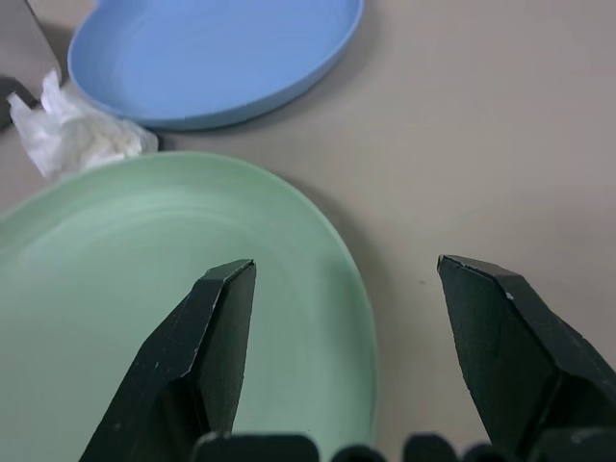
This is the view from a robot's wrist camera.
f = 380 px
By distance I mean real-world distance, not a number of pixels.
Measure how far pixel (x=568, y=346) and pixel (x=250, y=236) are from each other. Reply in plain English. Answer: The distance is about 12.3 cm.
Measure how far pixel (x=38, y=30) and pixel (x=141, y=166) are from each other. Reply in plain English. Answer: The distance is about 16.6 cm.
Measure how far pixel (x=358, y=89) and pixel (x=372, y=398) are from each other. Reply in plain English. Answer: The distance is about 15.4 cm.
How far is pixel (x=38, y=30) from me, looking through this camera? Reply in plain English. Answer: Close to 25.4 cm.
